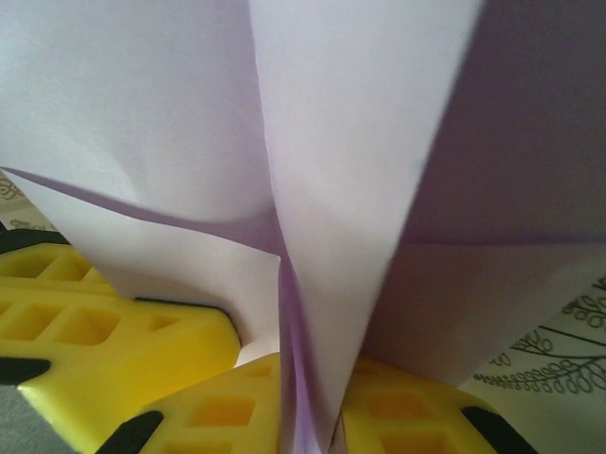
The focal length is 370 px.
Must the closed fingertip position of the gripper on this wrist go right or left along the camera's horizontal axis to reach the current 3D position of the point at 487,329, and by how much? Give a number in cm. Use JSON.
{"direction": "right", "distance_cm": 3.4}

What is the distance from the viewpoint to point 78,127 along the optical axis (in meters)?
0.068

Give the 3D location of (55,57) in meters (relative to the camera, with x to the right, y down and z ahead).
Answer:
(-0.044, -0.030, 0.064)

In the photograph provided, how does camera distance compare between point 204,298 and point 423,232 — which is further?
point 204,298

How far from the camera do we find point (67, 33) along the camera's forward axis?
0.063 m

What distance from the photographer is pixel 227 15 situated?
2.45 inches

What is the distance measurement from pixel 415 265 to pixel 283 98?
0.039 metres

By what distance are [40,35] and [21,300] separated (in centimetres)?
5.5

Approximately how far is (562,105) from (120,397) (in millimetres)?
90

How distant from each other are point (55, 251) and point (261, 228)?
0.205 feet

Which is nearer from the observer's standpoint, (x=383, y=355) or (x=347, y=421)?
(x=347, y=421)

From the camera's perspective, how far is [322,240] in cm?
6.3

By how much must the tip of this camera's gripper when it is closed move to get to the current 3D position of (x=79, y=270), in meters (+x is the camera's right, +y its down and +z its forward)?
(-0.061, -0.024, 0.003)

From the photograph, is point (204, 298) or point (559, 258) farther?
point (204, 298)

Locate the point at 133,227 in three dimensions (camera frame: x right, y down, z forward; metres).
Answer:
(-0.036, 0.000, 0.076)

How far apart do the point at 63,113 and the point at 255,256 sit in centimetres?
4.5

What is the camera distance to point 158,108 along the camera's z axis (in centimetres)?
6.7

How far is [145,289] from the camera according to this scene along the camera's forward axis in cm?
8.6

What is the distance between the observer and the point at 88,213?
7.5 centimetres

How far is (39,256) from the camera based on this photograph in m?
0.097

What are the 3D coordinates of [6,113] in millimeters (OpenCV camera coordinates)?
(-55, -21, 67)

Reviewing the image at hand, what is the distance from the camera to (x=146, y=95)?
66 millimetres

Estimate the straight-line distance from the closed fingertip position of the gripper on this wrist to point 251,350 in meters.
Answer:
0.016

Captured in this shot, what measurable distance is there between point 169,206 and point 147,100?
20 mm
